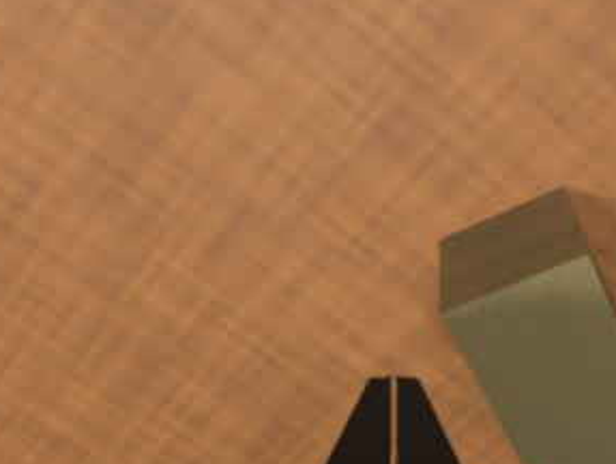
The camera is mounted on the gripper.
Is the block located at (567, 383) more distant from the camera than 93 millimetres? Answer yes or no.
Yes

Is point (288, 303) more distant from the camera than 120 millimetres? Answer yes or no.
Yes

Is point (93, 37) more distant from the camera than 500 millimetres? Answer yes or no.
No

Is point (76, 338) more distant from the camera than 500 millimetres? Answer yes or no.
No

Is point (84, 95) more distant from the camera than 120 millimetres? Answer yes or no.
Yes

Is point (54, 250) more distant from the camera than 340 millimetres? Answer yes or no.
No

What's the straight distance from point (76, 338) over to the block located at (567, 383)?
Just about 133 millimetres.

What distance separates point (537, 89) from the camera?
Its depth is about 190 millimetres.

